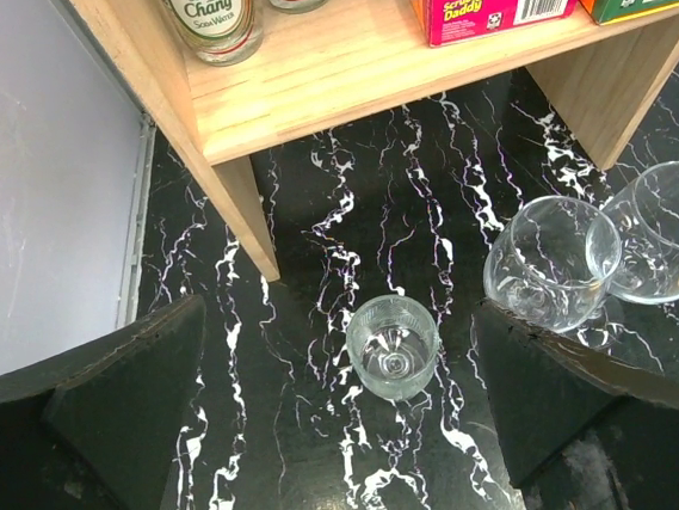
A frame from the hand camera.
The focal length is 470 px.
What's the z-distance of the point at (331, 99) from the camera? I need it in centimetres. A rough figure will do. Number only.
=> 32
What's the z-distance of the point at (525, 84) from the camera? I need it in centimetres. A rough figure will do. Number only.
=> 58
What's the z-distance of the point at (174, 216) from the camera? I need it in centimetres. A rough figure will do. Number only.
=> 56
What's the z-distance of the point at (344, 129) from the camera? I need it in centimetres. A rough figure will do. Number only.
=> 59
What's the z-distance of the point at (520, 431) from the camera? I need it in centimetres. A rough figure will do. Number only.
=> 11
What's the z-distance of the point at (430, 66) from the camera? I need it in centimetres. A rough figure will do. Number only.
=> 32
